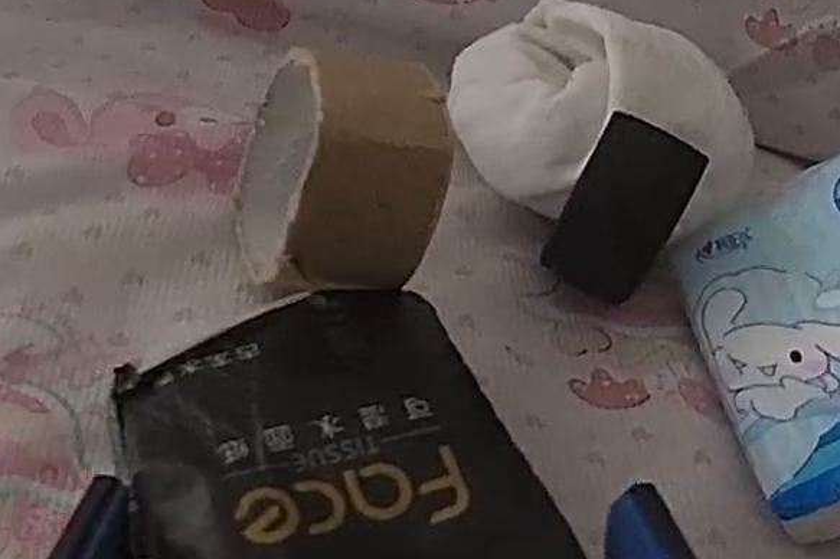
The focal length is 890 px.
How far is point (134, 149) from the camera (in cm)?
19.1
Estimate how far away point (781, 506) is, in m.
0.137
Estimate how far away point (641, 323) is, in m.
0.181
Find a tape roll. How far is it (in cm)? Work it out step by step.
Position in the image: (345, 176)
Edges: (325, 287), (366, 57)
Apparent span = √((366 - 325)² + (287 - 57)²) = 234 px
Real span ≈ 3.7 cm
Distance from the camera = focal length · real span / apparent span = 890 · 3.7 / 234 = 14.1 cm
